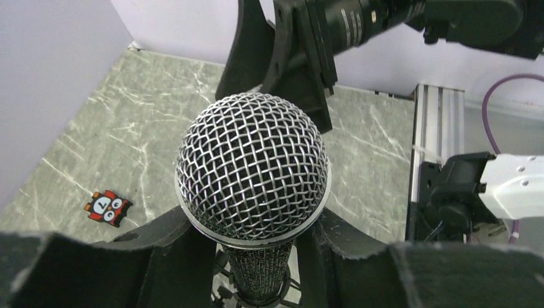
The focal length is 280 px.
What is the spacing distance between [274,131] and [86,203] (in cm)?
55.3

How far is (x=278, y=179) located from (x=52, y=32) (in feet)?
2.18

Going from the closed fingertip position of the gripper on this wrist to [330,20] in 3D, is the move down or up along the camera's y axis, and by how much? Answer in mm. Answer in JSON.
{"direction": "up", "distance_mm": 116}

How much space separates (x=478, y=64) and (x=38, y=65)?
0.83 metres

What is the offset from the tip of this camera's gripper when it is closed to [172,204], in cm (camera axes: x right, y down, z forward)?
(-17.1, 7.0, 34.7)

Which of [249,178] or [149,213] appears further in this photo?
[149,213]

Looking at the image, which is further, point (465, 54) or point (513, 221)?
point (465, 54)

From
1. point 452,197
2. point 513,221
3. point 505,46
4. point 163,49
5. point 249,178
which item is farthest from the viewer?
point 163,49

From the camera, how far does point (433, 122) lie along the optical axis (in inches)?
21.51

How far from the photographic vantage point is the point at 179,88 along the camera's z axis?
627 millimetres

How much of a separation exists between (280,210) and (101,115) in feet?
2.13

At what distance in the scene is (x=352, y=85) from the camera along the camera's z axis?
2.059 ft

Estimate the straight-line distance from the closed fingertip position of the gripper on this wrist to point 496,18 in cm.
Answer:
17.9

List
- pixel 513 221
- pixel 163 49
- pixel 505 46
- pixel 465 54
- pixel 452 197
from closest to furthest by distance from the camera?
pixel 505 46 → pixel 452 197 → pixel 513 221 → pixel 465 54 → pixel 163 49

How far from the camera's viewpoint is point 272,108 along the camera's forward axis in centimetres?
8.5

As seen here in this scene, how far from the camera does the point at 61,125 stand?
1.918 ft

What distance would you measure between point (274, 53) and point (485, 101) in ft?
1.57

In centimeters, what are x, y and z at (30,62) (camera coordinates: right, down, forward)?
(-44.2, -17.1, 50.3)

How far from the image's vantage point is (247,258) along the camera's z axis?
106mm

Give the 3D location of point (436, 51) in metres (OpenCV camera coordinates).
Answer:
(0.314, -0.199, 0.522)

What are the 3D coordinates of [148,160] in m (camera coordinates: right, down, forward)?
(-0.241, 0.009, 0.543)

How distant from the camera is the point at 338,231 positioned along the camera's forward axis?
0.08 meters

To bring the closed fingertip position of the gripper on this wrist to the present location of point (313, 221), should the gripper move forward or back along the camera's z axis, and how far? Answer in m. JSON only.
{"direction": "back", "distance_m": 0.061}

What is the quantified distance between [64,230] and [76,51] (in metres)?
0.37

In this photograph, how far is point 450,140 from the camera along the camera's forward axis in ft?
1.73

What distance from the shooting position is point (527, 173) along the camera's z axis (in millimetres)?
288
